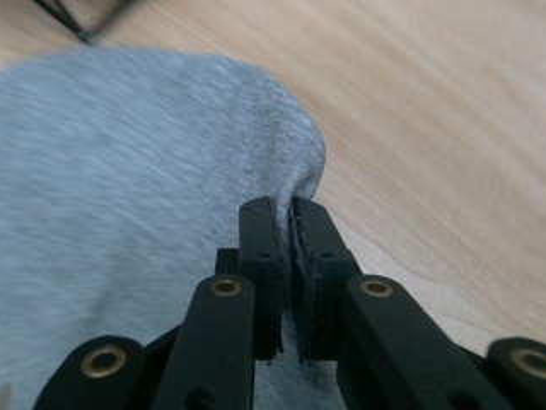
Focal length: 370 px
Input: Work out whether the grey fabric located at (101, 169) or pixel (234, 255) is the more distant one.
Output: grey fabric located at (101, 169)
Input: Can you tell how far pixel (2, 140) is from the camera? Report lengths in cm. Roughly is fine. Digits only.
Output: 14
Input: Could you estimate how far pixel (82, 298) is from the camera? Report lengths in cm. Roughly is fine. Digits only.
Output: 12
